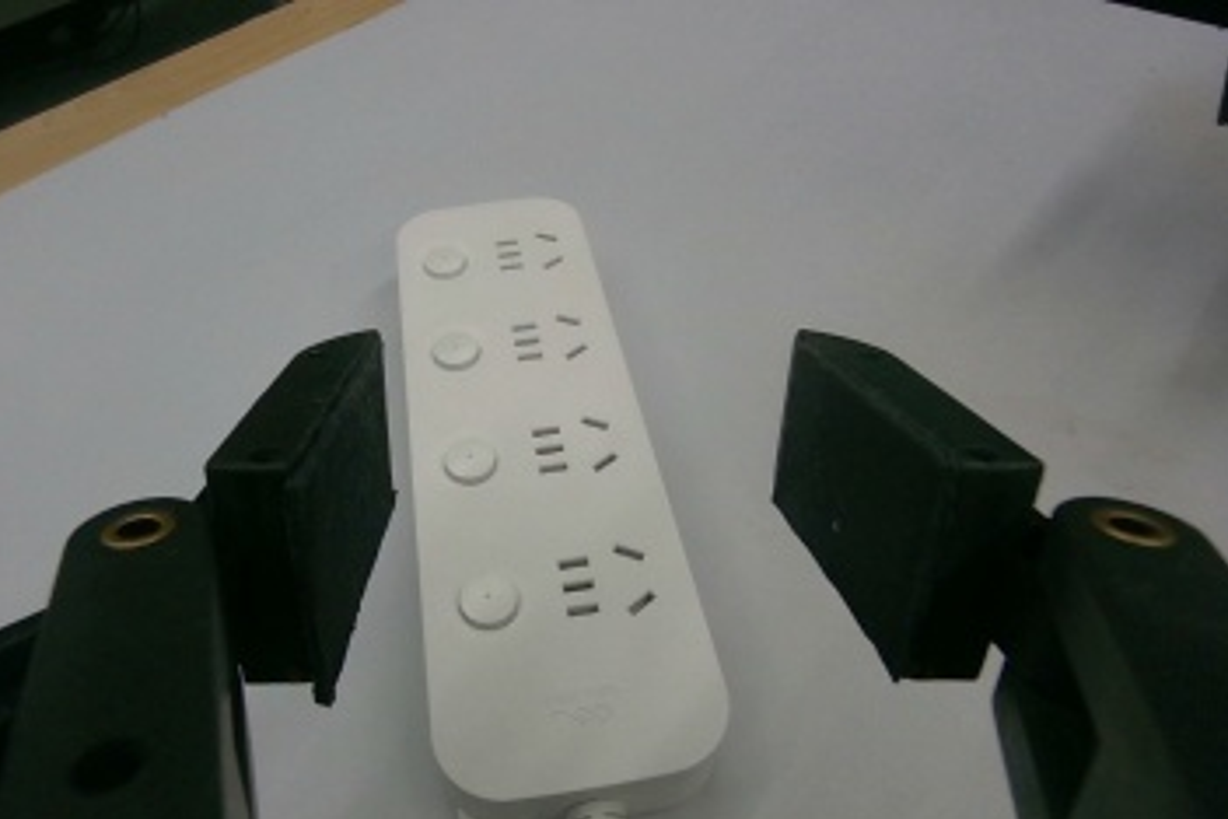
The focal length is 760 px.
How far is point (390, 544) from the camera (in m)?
0.23
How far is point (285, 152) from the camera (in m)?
0.37
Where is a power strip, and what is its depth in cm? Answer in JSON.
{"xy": [575, 673], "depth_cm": 17.5}
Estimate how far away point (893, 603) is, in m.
0.09
